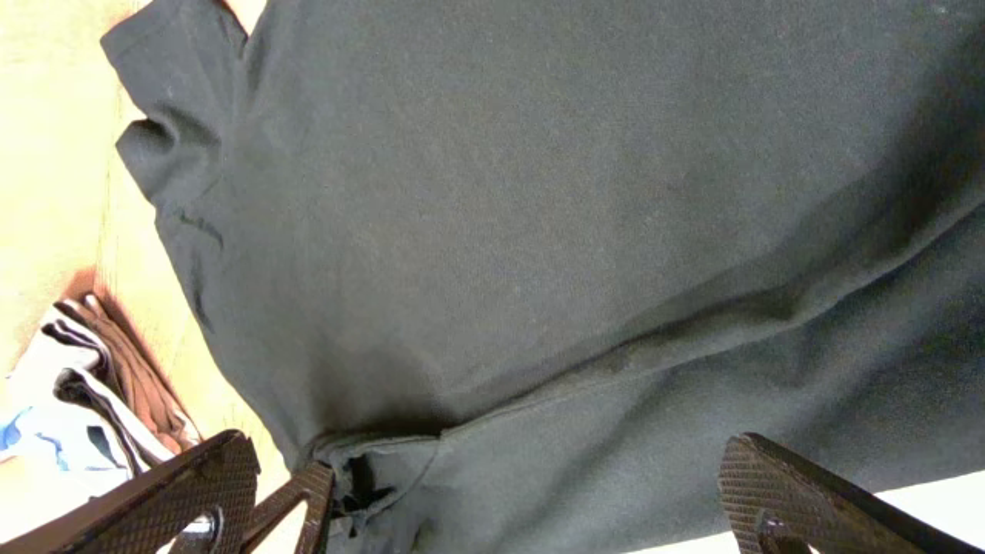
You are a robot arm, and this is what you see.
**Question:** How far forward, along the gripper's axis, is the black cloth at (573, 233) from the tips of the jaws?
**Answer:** 14.3 cm

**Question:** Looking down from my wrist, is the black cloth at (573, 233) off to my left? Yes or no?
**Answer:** No

